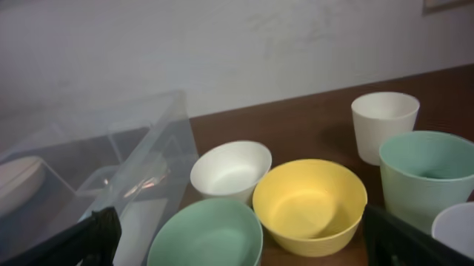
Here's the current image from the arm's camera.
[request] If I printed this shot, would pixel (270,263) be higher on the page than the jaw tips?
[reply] no
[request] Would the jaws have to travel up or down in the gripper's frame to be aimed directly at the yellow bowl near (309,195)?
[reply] down
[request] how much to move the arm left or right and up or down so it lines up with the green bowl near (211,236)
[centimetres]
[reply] left by 3.0 centimeters, down by 16.9 centimeters
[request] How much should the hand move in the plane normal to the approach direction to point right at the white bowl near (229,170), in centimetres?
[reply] left by 1.0 centimeters, down by 15.5 centimeters
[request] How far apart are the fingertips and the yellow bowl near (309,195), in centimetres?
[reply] 24.8 centimeters
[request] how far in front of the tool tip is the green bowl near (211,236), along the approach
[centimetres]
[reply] 14.4 centimeters
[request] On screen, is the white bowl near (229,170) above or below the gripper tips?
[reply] above
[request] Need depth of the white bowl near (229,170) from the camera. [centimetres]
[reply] 40.3 centimeters
